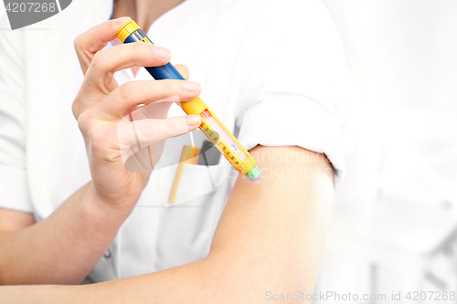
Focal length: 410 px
What depth does the camera see the insulin pen at? Tell me briefly. Answer: The insulin pen sits 295 millimeters from the camera.
Work out how far pixel x=370, y=212 is from the camera's viewpoint. Tell me briefly. Answer: Pixel x=370, y=212 sits 423 millimeters from the camera.
Check whether the distance from the camera to pixel x=200, y=176 is below 170 millimeters. (Y/N) Answer: N.
what depth is pixel x=196, y=141 at
Tell me briefly. Answer: In camera coordinates, pixel x=196, y=141 has a depth of 336 millimeters.
